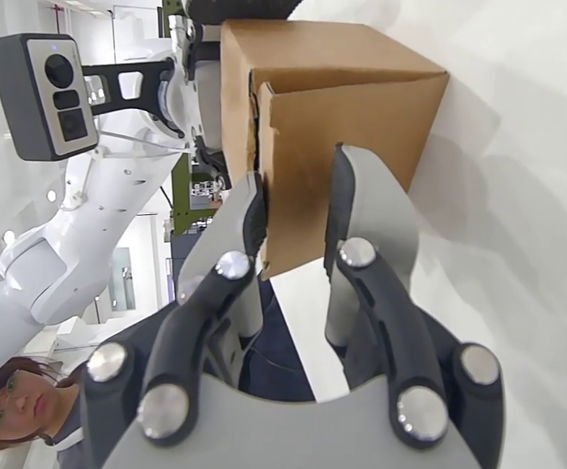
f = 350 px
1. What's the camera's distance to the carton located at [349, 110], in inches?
4.5 inches
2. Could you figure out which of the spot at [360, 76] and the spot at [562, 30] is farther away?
the spot at [360, 76]
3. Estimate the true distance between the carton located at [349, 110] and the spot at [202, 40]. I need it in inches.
4.9 inches
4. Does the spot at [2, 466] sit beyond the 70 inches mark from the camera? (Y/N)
Y
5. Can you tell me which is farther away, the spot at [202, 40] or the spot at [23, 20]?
the spot at [23, 20]
